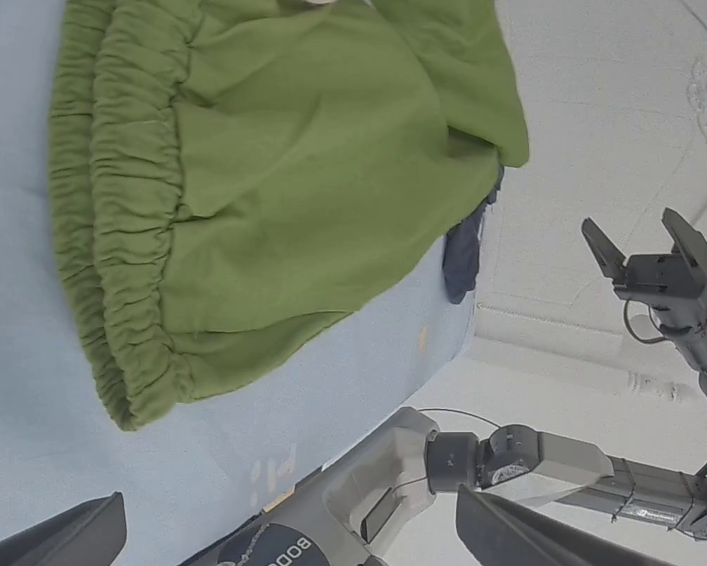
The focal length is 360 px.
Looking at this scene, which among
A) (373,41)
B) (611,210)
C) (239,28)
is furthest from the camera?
(611,210)

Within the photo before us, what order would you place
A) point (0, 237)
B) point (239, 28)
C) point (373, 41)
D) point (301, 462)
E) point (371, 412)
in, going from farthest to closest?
point (371, 412) → point (301, 462) → point (373, 41) → point (239, 28) → point (0, 237)

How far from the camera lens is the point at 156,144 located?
0.100m

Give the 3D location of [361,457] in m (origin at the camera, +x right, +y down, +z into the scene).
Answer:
(0.013, 0.188, 0.371)

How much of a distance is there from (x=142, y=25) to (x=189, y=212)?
2.47 inches

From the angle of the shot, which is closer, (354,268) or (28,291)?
(28,291)

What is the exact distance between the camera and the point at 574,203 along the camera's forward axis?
81.4 centimetres

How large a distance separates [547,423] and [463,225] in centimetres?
54.4

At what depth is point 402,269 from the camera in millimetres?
281

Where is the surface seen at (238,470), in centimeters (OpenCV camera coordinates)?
(-6.3, 10.6, 18.3)

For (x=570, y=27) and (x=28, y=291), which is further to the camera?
(x=570, y=27)

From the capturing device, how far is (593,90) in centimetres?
78.3

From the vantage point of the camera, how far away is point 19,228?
0.260 ft

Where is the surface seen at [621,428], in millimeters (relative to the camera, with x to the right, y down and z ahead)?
(619, 308, 699)

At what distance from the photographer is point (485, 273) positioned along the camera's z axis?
36.00 inches

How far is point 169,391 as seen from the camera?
0.109 meters

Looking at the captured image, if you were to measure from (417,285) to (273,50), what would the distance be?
0.348m

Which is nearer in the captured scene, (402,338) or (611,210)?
(402,338)

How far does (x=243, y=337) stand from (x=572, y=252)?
87.7 centimetres

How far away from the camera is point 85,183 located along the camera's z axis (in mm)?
85

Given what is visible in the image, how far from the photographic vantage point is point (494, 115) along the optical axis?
357mm

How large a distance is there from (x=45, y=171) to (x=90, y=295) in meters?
0.042

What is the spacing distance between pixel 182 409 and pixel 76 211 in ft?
0.324
